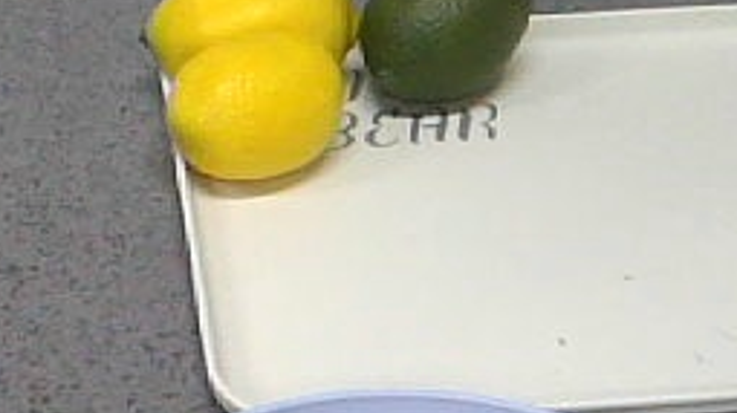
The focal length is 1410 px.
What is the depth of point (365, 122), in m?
0.608
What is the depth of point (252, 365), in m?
0.485
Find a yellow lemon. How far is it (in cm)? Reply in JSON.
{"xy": [258, 99], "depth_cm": 54.1}
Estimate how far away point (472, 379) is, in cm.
47.9
